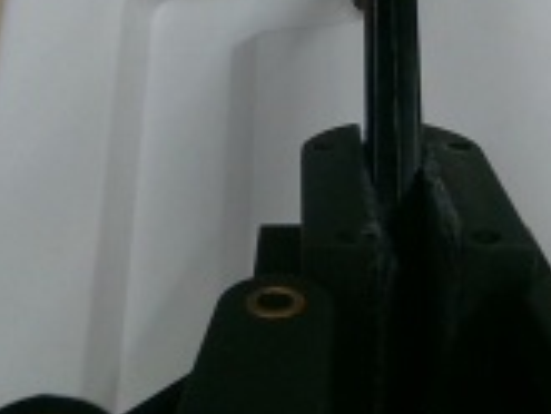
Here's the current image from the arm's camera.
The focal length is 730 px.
Prompt: How much is the distance from the point at (x=502, y=328) to the point at (x=539, y=372)? Use millimeters. Roughly is fine. Spell it out.
Response: Ten millimetres

Prompt: What distance separates the point at (x=369, y=265) from the camera? Use millimeters. Roughly is fine. Spell it out.
Response: Seventy-eight millimetres

Prompt: Estimate depth: the point at (x=475, y=232). Use millimeters. Roughly is fine. Spell it out.
Response: Seventy-seven millimetres

